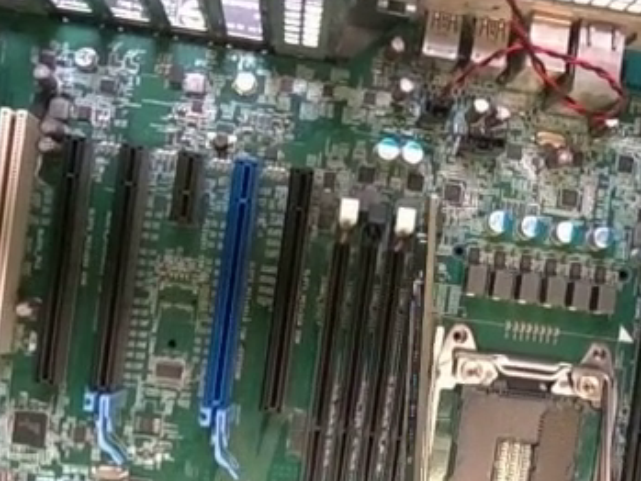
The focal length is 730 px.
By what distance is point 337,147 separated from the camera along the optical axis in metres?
0.28

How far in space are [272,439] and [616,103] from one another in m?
0.18

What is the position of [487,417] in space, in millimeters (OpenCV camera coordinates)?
(64, 68, 270)

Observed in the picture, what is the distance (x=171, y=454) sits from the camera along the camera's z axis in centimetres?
26.5

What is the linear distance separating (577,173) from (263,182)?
12.1 centimetres

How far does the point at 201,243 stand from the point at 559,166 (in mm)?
138

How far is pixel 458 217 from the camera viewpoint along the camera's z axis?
0.912 ft

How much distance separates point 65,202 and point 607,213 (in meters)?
0.20

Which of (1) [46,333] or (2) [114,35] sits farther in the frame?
(2) [114,35]

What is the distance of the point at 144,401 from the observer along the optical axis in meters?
0.27

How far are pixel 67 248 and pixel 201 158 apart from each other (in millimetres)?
57

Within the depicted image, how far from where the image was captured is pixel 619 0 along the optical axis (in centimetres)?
24.1

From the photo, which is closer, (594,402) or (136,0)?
(136,0)

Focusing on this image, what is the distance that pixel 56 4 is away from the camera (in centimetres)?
26.6

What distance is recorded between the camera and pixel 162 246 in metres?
0.27

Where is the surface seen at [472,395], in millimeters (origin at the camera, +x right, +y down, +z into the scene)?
(58, 59, 270)

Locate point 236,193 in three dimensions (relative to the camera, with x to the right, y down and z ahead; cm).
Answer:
(-3.0, -1.6, 26.4)

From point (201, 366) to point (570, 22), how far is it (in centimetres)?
18.0

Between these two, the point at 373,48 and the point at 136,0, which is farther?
the point at 373,48

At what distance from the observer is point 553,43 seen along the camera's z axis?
0.26 metres

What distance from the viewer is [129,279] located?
0.872 ft
